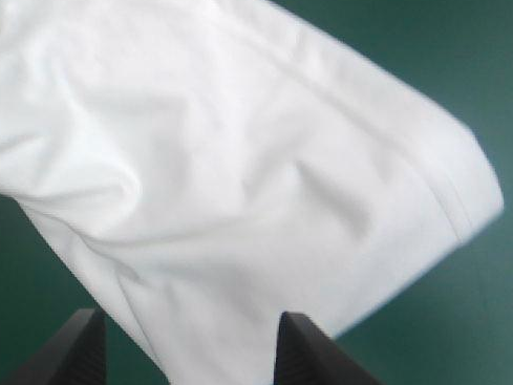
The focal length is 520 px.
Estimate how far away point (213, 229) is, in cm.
25.0
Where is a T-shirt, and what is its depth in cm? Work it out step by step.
Position in the image: (196, 185)
Endpoints: (71, 270), (296, 17)
Size in pixels = sqrt((296 - 71)^2 + (270 - 17)^2) = 339 px
True size ≈ 17.2 cm
Depth = focal length * true size / size in pixels = 520 * 17.2 / 339 = 26.4 cm
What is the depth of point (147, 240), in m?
0.255
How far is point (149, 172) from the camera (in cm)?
26.3
